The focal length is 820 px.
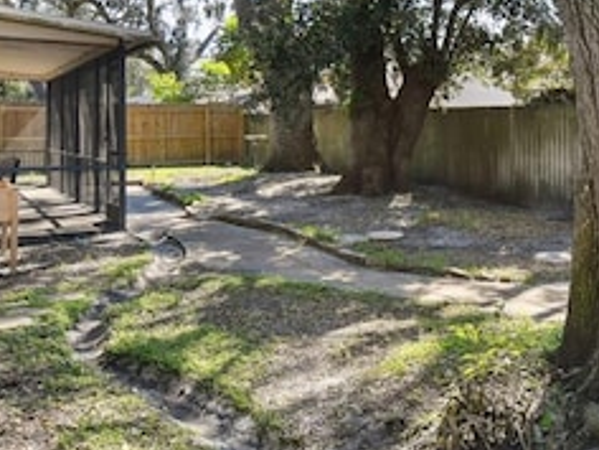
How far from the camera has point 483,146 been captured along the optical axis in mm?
13280

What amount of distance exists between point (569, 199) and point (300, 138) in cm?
871

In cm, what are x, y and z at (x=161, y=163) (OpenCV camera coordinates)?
(-397, -191, 2569)

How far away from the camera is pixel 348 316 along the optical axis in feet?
19.7

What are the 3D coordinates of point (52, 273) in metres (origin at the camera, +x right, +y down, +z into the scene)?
(-2.28, 0.42, 8.47)

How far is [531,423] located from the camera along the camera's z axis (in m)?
3.27

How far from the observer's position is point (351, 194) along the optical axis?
1389cm

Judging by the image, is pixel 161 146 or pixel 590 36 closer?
pixel 590 36

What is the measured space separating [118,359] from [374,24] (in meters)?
8.16

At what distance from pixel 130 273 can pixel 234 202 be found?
19.0 feet

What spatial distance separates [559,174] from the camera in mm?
11459

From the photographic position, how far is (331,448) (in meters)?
3.80

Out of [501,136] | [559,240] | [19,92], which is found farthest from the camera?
[19,92]

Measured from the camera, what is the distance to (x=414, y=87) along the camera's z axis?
43.2 feet

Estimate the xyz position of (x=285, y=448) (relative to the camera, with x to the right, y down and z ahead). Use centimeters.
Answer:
(-3, 98, 388)

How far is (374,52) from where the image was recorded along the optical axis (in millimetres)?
13019

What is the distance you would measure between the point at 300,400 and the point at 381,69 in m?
9.63

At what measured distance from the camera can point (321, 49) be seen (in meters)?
12.7

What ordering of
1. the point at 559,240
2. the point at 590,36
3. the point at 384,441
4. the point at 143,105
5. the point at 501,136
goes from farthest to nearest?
the point at 143,105 > the point at 501,136 > the point at 559,240 > the point at 384,441 > the point at 590,36

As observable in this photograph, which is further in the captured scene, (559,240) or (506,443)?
(559,240)

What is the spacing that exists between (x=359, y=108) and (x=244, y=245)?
4.49 metres

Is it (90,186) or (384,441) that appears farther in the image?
(90,186)

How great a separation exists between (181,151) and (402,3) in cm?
1463
